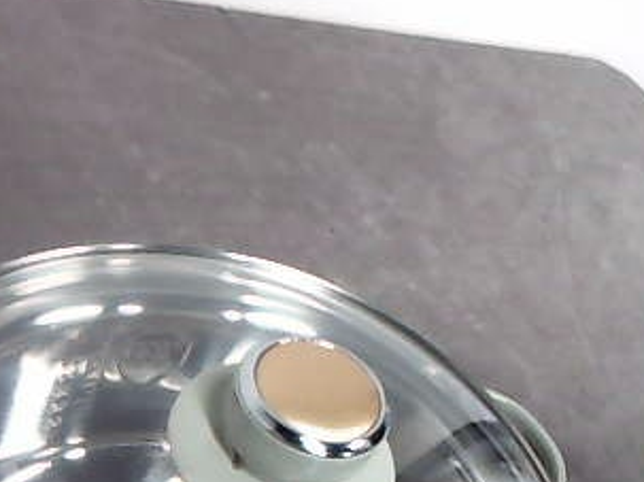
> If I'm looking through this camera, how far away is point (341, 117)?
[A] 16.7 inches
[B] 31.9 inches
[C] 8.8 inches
[B]
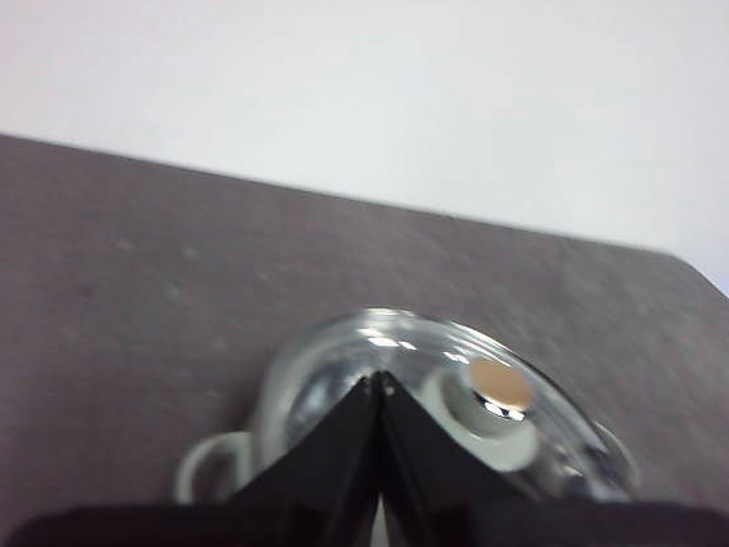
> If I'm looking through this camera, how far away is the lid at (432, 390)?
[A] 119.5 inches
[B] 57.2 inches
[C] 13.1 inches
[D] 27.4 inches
[C]
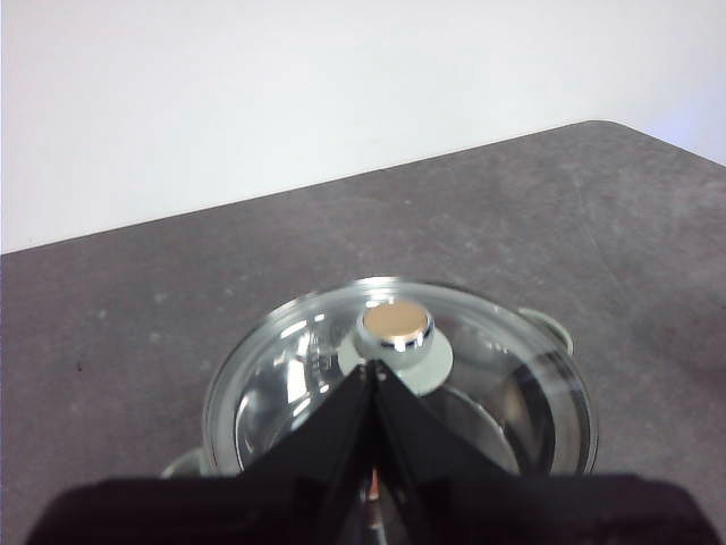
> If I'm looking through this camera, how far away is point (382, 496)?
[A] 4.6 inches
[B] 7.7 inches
[A]
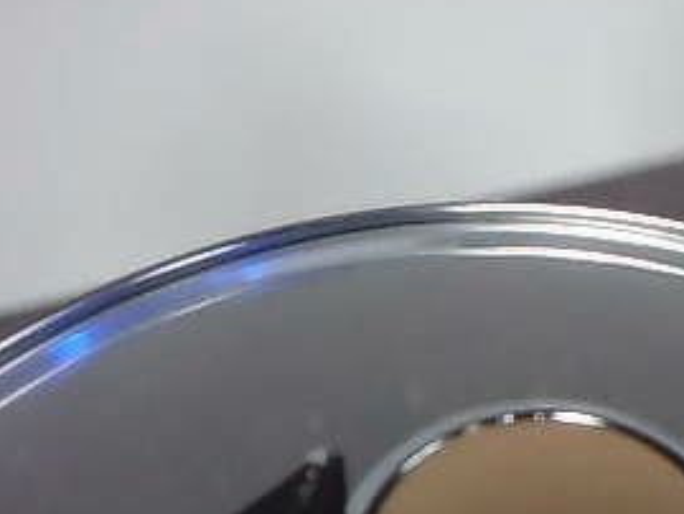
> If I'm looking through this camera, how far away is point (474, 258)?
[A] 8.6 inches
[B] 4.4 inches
[A]
